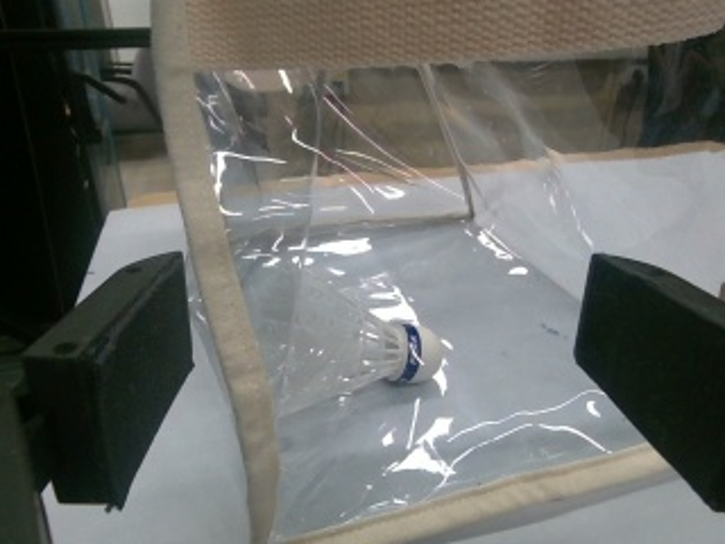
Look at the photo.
Does the white shuttlecock fall at a range of less than 40 cm from the camera? -> yes
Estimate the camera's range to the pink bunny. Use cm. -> not found
